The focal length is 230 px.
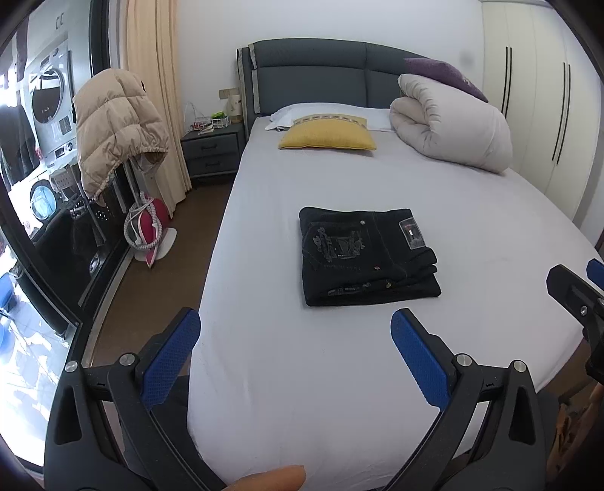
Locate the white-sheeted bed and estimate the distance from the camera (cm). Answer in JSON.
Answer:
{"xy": [340, 378], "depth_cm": 26.7}

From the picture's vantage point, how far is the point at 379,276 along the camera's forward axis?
0.36 m

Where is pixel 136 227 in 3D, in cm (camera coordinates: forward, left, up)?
(100.5, 84.1, 9.9)

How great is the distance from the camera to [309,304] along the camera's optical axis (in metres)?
0.35

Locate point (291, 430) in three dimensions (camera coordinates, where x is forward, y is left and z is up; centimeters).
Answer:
(21.3, 0.7, -21.6)

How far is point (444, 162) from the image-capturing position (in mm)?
902

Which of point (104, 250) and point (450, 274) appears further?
point (104, 250)

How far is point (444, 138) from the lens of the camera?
2.755ft

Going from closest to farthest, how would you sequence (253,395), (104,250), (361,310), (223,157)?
(253,395)
(361,310)
(104,250)
(223,157)

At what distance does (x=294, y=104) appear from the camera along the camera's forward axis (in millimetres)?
1469

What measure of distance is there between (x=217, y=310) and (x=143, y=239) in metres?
0.95

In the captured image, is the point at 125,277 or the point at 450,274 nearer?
the point at 450,274

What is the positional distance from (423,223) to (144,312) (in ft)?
4.05

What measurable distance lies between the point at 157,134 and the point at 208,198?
2.474 ft

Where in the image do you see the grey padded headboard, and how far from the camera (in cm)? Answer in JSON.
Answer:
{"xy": [321, 81], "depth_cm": 150.9}

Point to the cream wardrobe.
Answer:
(544,106)

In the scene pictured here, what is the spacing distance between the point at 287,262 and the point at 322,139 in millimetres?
708

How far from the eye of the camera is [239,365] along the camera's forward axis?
0.28 m

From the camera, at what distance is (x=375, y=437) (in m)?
0.20

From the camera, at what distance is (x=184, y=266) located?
1.17m
